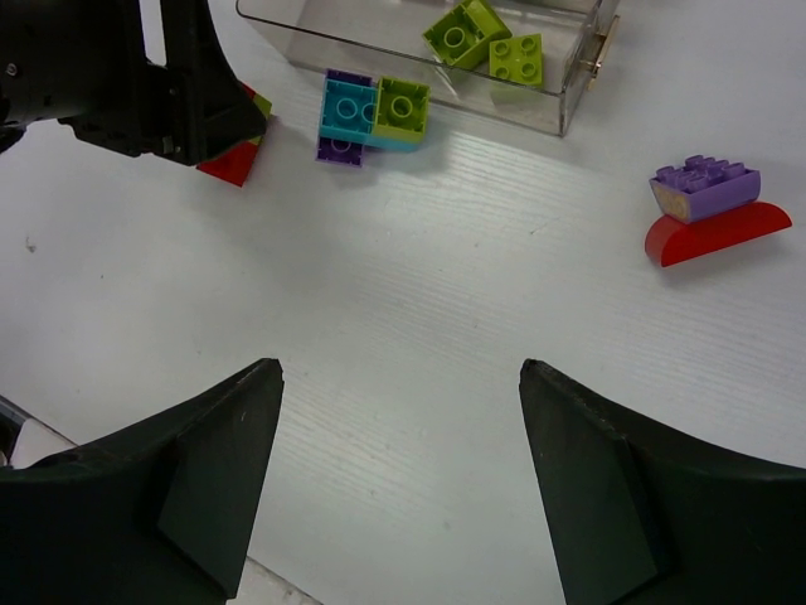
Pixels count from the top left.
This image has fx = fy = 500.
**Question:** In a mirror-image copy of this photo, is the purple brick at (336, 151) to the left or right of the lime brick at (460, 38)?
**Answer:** Right.

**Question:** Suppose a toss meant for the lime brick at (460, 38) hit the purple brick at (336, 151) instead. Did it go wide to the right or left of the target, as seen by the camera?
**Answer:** Left.

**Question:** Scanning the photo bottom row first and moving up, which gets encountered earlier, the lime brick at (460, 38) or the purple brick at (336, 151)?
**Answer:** The purple brick.

